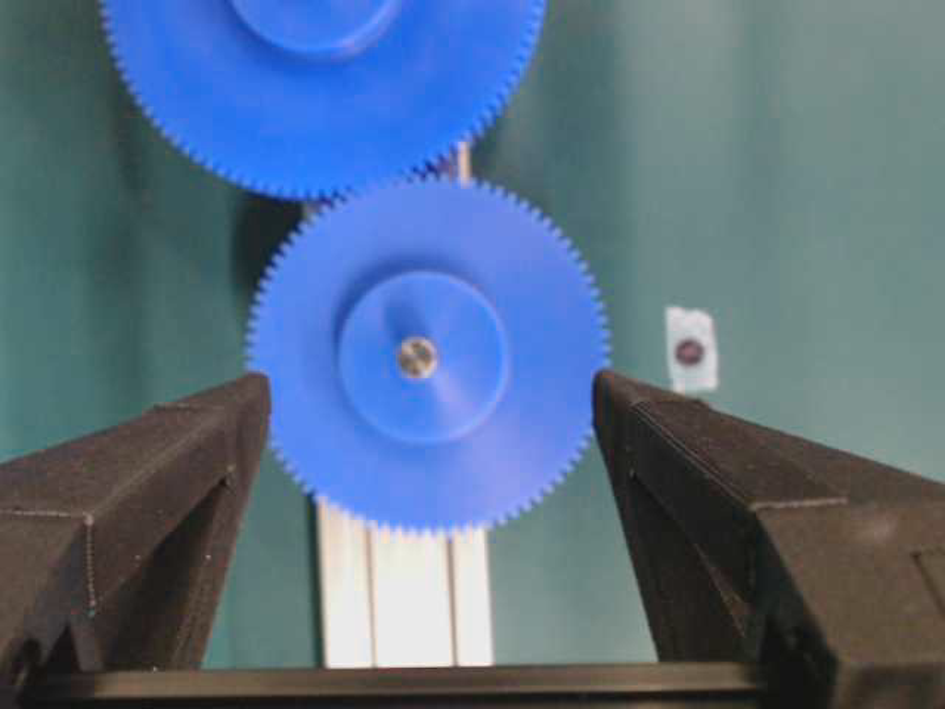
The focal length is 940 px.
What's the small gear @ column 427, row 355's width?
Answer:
122 millimeters
